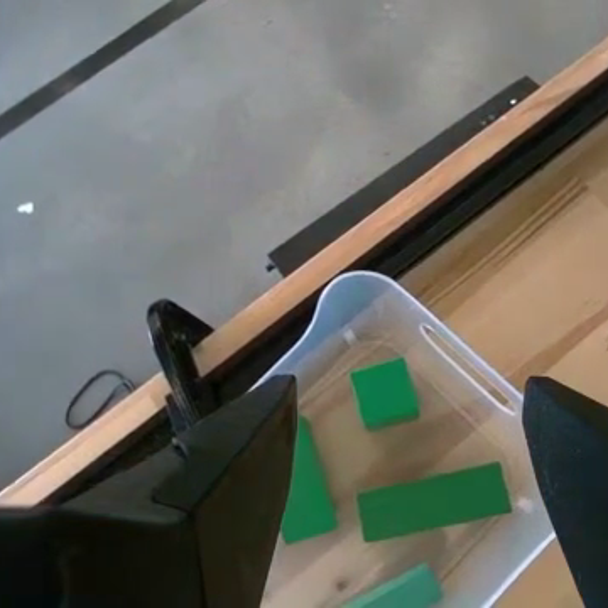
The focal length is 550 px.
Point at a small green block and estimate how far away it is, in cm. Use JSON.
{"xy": [384, 387], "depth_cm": 28.3}
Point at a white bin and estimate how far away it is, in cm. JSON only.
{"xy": [372, 326], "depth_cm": 32.4}
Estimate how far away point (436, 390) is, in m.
0.311
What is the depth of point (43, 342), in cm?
132.8
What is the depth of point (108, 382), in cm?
127.9
